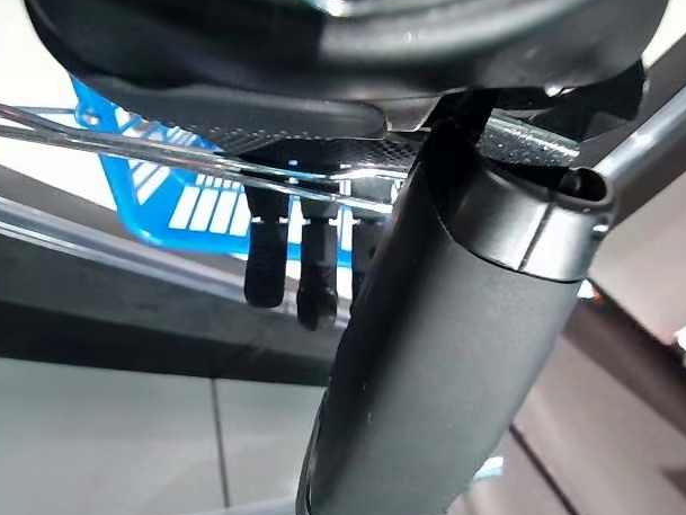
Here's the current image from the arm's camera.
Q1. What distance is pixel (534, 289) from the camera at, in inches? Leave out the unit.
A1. 3.0

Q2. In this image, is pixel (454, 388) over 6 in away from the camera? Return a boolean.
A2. false

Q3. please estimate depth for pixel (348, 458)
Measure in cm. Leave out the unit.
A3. 10.0

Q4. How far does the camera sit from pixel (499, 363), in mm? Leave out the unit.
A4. 83

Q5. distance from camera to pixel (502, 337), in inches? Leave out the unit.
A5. 3.2

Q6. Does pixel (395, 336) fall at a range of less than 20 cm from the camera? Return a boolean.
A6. true

